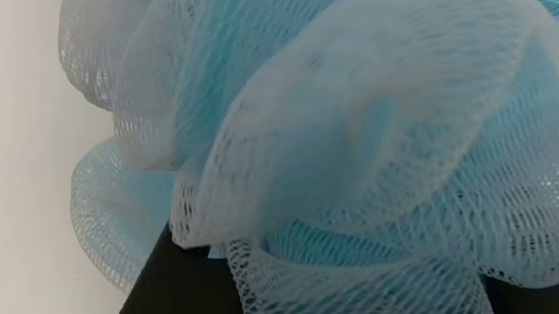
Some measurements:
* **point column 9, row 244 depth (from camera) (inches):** 8.6
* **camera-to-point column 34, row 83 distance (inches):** 7.4
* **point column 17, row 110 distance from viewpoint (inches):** 7.6
